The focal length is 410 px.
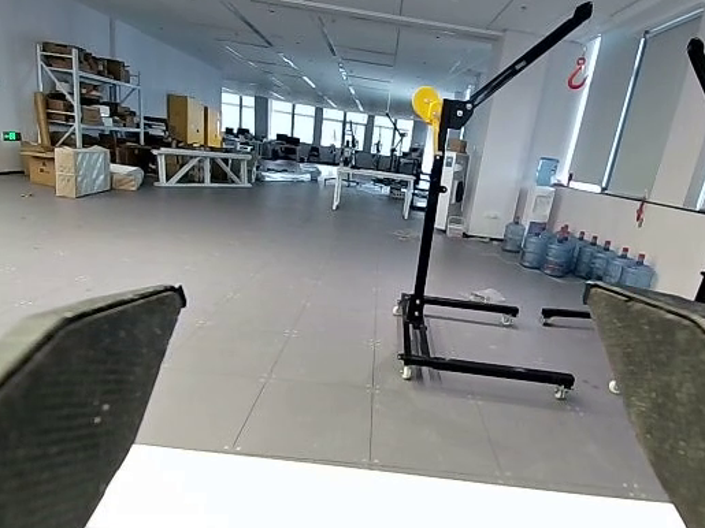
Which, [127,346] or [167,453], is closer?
[127,346]

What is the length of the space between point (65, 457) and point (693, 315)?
0.103 m

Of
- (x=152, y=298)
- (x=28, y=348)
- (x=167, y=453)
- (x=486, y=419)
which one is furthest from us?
(x=486, y=419)

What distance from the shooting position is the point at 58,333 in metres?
0.065

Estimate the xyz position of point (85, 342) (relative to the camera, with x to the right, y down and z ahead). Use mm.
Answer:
(-43, 13, 69)

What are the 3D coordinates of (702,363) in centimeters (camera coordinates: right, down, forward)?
(5.5, 1.6, 6.3)

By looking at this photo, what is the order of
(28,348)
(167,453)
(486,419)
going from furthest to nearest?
(486,419), (167,453), (28,348)

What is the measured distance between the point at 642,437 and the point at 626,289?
0.029 meters

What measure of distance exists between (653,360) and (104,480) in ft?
0.333

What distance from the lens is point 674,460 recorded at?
6.9cm

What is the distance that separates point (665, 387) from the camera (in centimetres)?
7.0

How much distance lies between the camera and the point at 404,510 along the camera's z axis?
0.417m

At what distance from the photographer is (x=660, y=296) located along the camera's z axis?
0.075 m

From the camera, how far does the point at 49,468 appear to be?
6.3 cm

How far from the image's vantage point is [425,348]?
224.0cm

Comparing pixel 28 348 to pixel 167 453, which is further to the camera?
pixel 167 453

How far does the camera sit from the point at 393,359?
7.373ft

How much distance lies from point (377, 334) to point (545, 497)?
208.0 centimetres

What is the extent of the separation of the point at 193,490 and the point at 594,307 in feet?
1.479

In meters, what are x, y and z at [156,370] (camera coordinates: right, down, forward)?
(-0.042, 0.023, 0.092)

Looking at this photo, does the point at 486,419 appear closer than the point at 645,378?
No

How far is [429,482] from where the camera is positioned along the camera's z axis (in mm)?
455

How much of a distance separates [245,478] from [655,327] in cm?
46.1
